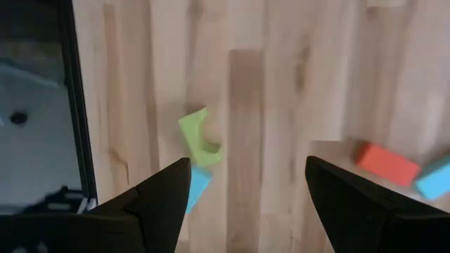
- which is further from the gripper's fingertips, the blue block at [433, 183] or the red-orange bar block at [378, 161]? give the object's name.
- the blue block
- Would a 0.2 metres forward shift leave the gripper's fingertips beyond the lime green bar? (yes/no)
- yes
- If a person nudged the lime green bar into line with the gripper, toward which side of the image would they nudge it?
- right
